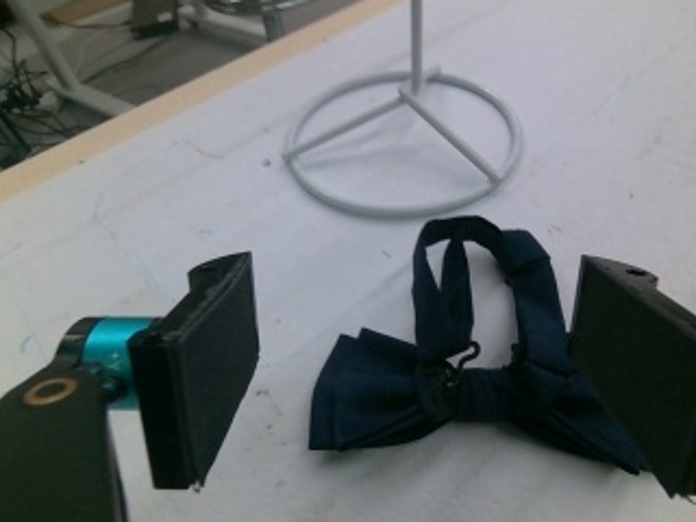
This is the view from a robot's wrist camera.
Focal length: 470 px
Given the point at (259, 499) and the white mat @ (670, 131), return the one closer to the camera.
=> point at (259, 499)
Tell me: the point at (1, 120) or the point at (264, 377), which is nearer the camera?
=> point at (264, 377)
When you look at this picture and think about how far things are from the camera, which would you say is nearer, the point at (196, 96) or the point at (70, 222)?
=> point at (70, 222)
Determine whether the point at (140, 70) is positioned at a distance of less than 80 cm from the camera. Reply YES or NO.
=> NO.
